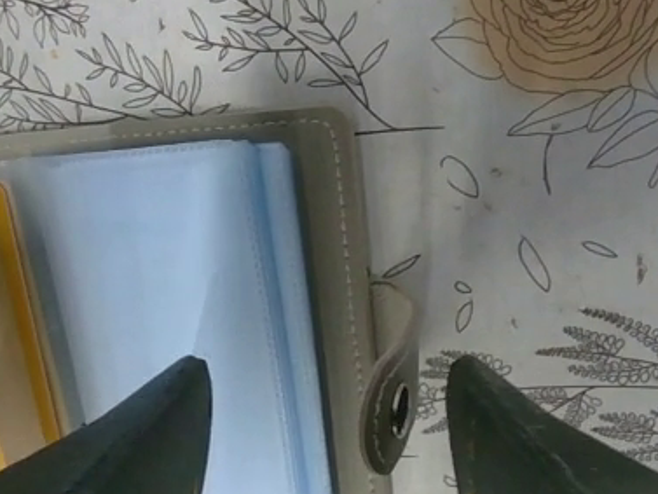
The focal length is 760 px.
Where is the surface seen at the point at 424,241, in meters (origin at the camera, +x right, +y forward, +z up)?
(0.021, 0.168, 0.001)

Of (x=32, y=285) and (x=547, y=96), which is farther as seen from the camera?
(x=32, y=285)

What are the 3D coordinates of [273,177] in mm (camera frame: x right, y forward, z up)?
(-12, 165, 15)

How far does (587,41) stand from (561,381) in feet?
0.24

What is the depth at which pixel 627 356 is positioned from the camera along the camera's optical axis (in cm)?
16.2

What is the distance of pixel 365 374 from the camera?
0.573 ft

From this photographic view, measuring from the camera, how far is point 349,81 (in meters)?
0.16

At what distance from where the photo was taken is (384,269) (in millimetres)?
173

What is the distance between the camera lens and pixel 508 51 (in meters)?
0.15

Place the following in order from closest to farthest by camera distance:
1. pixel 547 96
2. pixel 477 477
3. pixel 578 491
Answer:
pixel 578 491 < pixel 477 477 < pixel 547 96

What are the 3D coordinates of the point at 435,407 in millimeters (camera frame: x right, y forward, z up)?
(25, 178, -38)

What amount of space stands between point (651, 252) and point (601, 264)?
1.0 cm

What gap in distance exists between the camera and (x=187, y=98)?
0.18 meters

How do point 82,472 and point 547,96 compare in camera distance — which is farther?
point 547,96

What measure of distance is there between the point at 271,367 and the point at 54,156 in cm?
7.4

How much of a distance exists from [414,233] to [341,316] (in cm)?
2.6

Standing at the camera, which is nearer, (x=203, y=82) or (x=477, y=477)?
(x=477, y=477)

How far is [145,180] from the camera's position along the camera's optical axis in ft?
0.56

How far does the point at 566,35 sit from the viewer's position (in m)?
0.15

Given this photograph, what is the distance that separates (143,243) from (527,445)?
11.0 cm

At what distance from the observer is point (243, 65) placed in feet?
0.56

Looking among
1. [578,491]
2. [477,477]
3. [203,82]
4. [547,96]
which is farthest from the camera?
[203,82]

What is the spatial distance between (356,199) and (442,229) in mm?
20
